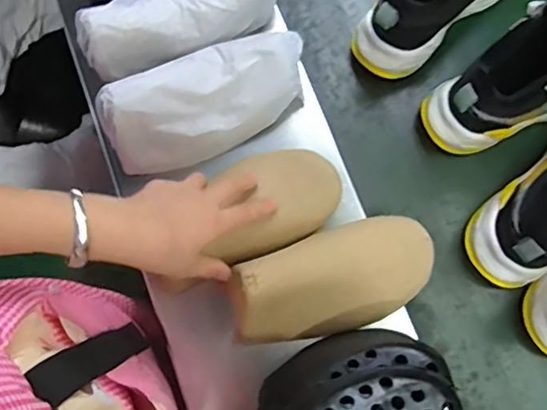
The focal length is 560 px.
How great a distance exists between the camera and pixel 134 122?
1.776ft

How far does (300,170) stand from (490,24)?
30.9 centimetres

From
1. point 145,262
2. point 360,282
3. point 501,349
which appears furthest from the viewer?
point 501,349

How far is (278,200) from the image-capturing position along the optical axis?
0.546m

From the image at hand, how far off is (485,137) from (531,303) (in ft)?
0.573

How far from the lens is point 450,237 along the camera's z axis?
61.7 centimetres

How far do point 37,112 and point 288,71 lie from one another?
1.756 feet

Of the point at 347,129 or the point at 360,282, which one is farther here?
the point at 347,129

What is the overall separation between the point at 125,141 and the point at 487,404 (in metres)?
0.448

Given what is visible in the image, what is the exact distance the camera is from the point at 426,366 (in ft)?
1.433

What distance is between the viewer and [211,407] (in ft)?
1.867

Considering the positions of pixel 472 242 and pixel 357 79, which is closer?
pixel 472 242

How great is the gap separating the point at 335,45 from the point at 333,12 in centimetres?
4.3

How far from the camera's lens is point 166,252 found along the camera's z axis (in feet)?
1.413

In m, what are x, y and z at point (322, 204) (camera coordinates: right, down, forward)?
(0.048, 0.000, 0.551)

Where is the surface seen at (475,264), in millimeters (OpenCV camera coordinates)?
(207, 61, 583)

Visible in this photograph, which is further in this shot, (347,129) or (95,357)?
(347,129)

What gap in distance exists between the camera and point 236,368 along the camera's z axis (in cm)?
59.9

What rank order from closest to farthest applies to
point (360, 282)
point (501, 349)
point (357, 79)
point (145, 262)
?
point (145, 262) < point (360, 282) < point (501, 349) < point (357, 79)

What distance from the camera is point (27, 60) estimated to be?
977 mm

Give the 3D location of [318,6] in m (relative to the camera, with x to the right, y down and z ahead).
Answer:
(0.053, -0.235, 0.667)

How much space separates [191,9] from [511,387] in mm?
500

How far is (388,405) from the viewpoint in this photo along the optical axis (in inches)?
16.05
